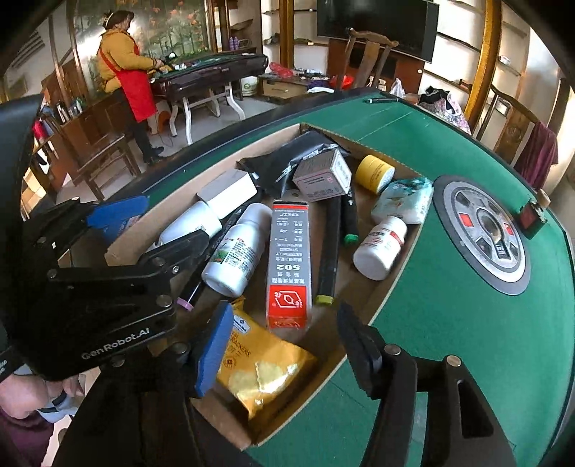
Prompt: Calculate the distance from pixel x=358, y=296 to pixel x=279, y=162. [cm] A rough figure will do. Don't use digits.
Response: fifteen centimetres

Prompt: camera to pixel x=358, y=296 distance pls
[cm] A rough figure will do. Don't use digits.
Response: seventeen centimetres

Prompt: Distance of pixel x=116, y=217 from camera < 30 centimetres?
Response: yes

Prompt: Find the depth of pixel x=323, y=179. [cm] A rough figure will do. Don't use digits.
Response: nineteen centimetres

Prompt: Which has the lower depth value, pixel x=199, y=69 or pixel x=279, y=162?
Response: pixel x=279, y=162

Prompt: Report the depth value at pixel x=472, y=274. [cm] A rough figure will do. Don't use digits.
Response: eighteen centimetres

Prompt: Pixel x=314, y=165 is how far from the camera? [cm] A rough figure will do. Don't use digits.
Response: twenty centimetres

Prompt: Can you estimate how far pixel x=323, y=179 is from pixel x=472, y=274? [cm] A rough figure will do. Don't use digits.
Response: twenty centimetres

